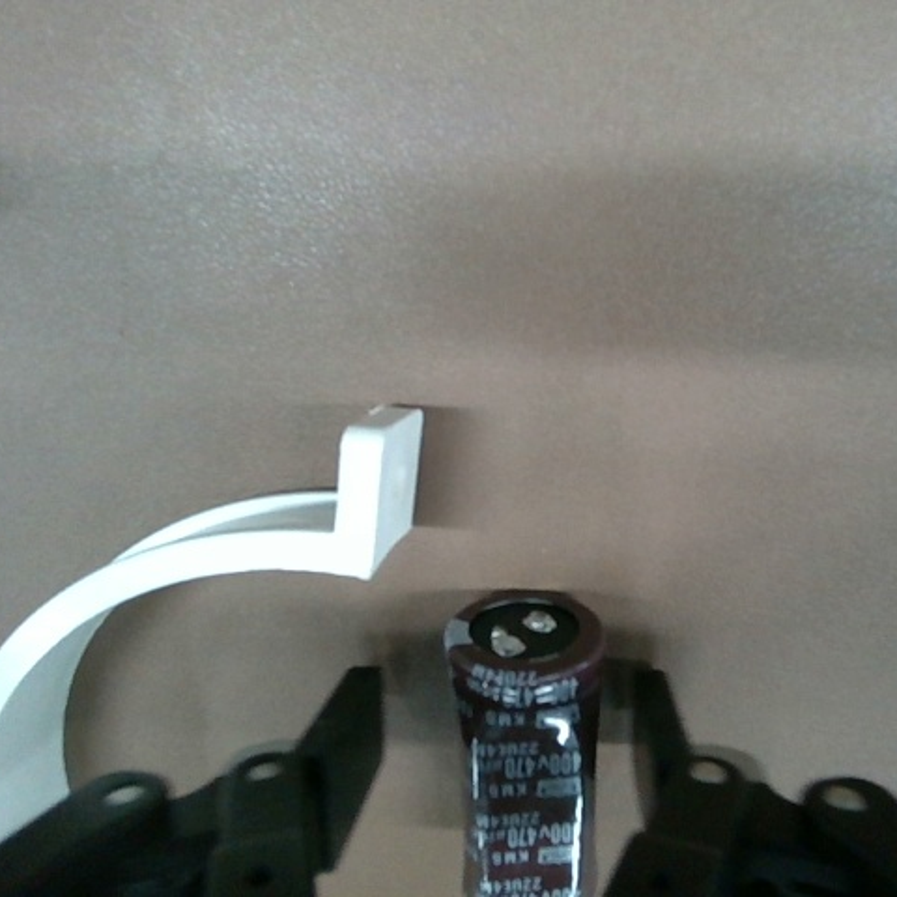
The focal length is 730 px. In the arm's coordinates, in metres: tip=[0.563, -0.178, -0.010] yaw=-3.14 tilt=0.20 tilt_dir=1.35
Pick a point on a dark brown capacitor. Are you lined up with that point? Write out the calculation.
Dark brown capacitor: pixel (526, 720)
Going straight down, the gripper lands at: (504, 730)
Gap right in the image ~ 0.008 m
Gap up in the image ~ 0.026 m
Image right, in the arm's axes = (cos(yaw), sin(yaw)) = (cos(-3.14), sin(-3.14)) = (-1.000, -0.002)
Image up, in the arm's axes = (-sin(yaw), cos(yaw)) = (0.002, -1.000)
Move = gap right * image right + gap up * image up = 0.008 * (-1.000, -0.002) + 0.026 * (0.002, -1.000) = (-0.008, -0.026) m
Target = tip + move = (0.563, -0.178) + (-0.008, -0.026) = (0.555, -0.204) m
Distance to move = sqrt((-0.008)**2 + (-0.026)**2) = 0.027 m
Lined up (within 0.02 m)? 0.027 >= 0.02, so no
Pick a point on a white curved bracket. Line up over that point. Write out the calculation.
White curved bracket: pixel (189, 561)
Going straight down, the gripper lands at: (504, 730)
Gap right in the image ~ -0.050 m
Gap up in the image ~ 0.055 m
Image right, in the arm's axes = (cos(yaw), sin(yaw)) = (cos(-3.14), sin(-3.14)) = (-1.000, -0.002)
Image up, in the arm's axes = (-sin(yaw), cos(yaw)) = (0.002, -1.000)
Move = gap right * image right + gap up * image up = -0.050 * (-1.000, -0.002) + 0.055 * (0.002, -1.000) = (0.050, -0.055) m
Target = tip + move = (0.563, -0.178) + (0.050, -0.055) = (0.613, -0.233) m
Distance to move = sqrt(0.050**2 + (-0.055)**2) = 0.074 m
Lined up before the move (within 0.02 m)? 0.074 >= 0.02, so no
